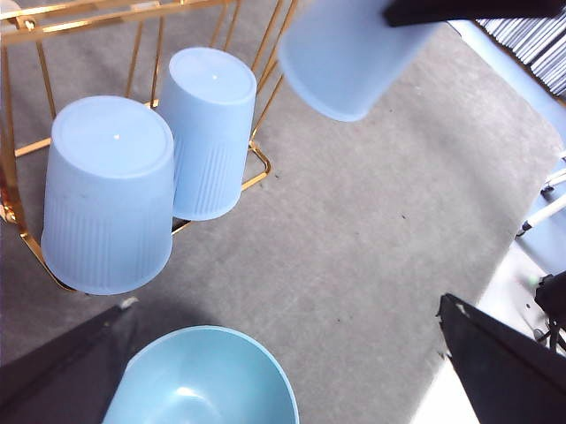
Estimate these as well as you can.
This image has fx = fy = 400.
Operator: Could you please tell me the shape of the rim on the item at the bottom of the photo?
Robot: Its visible rim is rounded, like part of a circle or oval.
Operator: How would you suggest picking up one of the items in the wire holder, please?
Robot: Please grip it gently around its sides and lift it straight up, so that it clears the wires without knocking its neighbour.
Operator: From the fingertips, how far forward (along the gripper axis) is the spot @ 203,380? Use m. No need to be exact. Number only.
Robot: 0.12
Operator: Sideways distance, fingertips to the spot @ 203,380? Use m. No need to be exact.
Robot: 0.06 to the left
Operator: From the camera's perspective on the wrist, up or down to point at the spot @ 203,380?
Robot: down
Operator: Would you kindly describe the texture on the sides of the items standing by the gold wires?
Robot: Their sides have fine vertical ridges.
